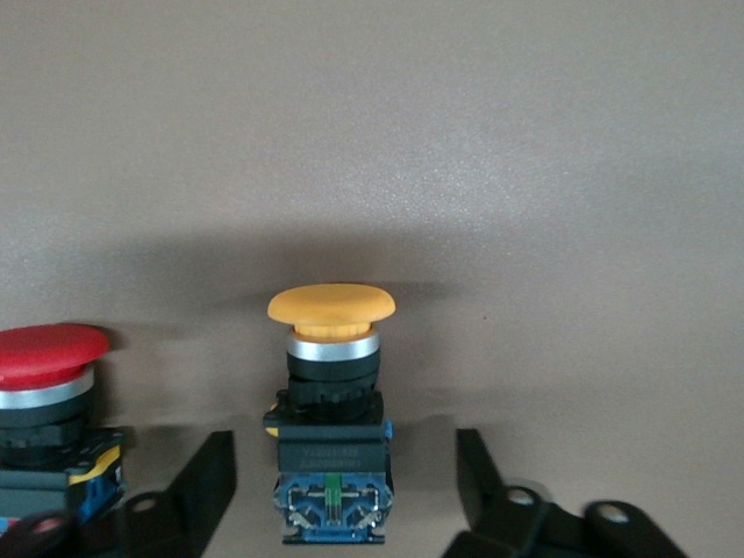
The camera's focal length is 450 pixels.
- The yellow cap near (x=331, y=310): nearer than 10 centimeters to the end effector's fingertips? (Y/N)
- Y
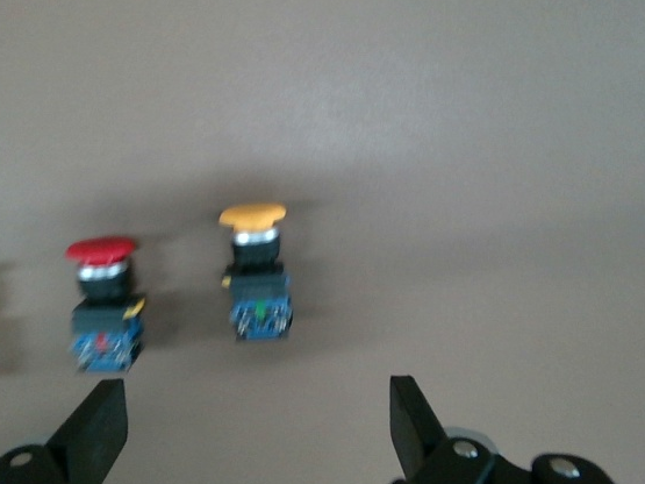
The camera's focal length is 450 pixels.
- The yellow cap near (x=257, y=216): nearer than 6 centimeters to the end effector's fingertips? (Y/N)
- N
